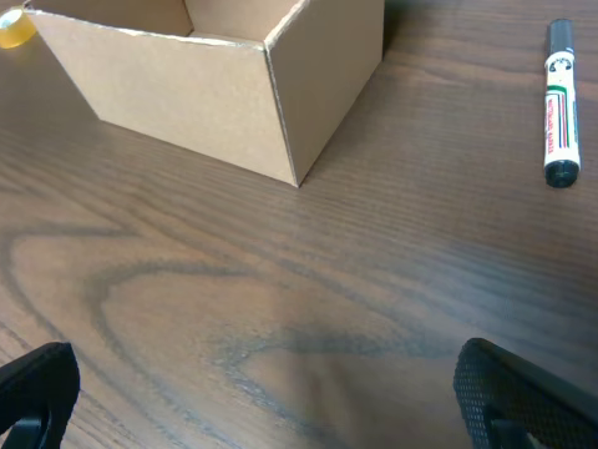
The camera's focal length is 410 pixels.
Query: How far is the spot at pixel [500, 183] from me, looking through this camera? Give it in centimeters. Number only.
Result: 24
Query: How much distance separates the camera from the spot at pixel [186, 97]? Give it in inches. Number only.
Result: 9
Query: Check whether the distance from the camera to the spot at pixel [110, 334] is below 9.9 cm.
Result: no
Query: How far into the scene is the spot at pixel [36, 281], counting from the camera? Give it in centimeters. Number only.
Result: 24
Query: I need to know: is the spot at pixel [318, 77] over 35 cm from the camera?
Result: no
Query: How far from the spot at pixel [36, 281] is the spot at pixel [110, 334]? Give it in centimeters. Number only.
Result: 7
